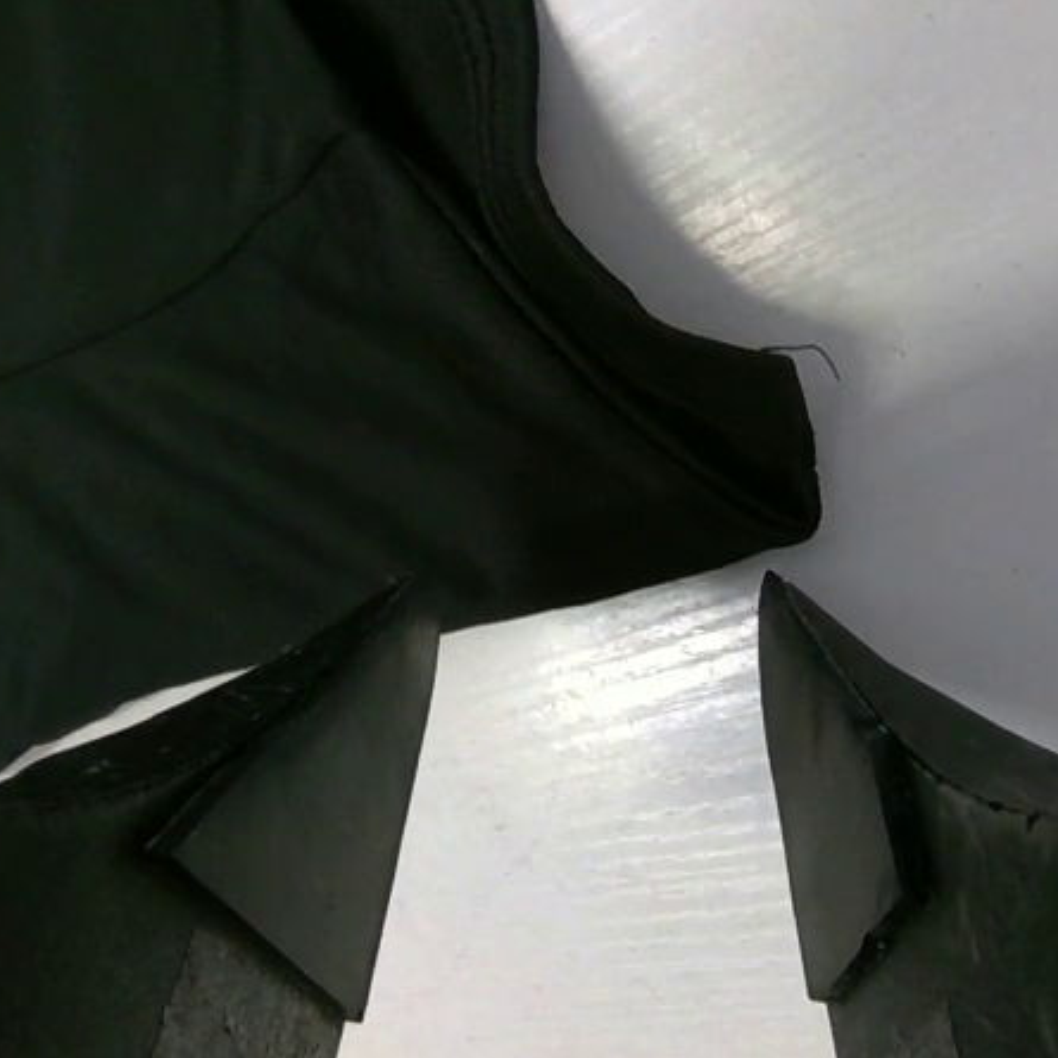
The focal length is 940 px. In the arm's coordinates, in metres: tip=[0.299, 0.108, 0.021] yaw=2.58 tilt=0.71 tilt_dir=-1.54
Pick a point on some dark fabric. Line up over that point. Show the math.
Dark fabric: at (236, 336)
Where the gripper would land: (623, 580)
Offset right in the picture: about -0.080 m
Offset up in the picture: about 0.037 m
Picture right, in the arm's axes = (cos(yaw), sin(yaw)) = (cos(2.58), sin(2.58)) = (-0.846, 0.533)
Picture up, in the arm's axes = (-sin(yaw), cos(yaw)) = (-0.533, -0.846)
Move = offset right * picture right + offset up * picture up = -0.080 * (-0.846, 0.533) + 0.037 * (-0.533, -0.846) = (0.048, -0.074) m
Target = tip + move = (0.299, 0.108) + (0.048, -0.074) = (0.347, 0.034) m
Distance to move = sqrt(0.048^2 + (-0.074)^2) = 0.088 m
Lined up before the move (within 0.02 m)? 0.088 >= 0.02, so no
